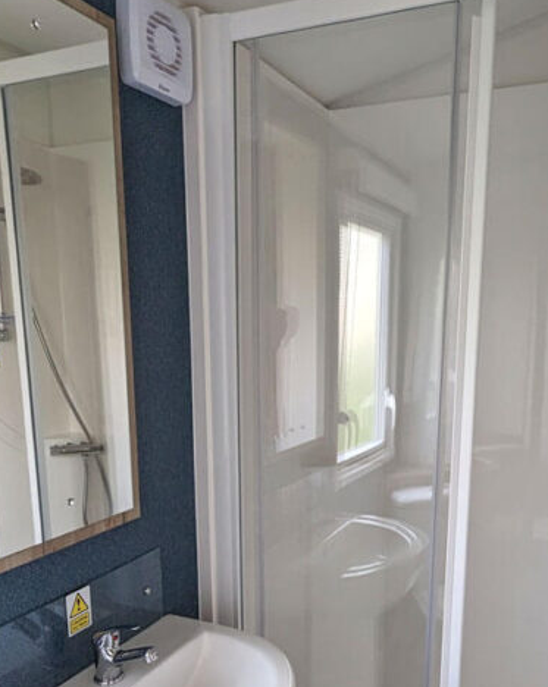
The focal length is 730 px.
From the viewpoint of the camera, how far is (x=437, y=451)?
1676 millimetres

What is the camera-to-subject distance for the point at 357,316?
6.55 feet

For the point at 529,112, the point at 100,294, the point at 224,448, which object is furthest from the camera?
the point at 529,112

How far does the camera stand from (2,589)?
4.21ft

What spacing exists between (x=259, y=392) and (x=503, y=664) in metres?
1.26

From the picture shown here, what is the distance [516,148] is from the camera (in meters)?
2.21

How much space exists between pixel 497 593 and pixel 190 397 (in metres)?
1.23

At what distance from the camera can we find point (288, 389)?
1.94 meters

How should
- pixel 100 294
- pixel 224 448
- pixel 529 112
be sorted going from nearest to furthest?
pixel 100 294
pixel 224 448
pixel 529 112

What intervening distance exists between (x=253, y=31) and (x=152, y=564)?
1.22m

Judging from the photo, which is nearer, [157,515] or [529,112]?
[157,515]

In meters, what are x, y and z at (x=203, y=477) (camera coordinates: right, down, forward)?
(-0.18, 0.35, 1.85)

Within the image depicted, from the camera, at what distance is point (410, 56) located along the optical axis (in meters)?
1.81

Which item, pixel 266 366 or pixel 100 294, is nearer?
pixel 100 294

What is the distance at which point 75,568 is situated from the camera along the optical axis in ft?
4.76

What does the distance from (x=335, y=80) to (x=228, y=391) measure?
0.80 meters

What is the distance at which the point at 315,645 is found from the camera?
1.96 meters

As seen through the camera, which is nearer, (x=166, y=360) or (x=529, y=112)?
(x=166, y=360)

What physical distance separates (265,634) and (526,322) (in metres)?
1.22

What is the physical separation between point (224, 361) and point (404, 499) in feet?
1.99

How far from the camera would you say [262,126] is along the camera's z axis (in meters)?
1.89

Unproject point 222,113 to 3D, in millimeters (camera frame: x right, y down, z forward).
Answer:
(-111, -504, 1831)

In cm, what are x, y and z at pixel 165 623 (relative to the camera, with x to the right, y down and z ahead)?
(-26, 67, 168)
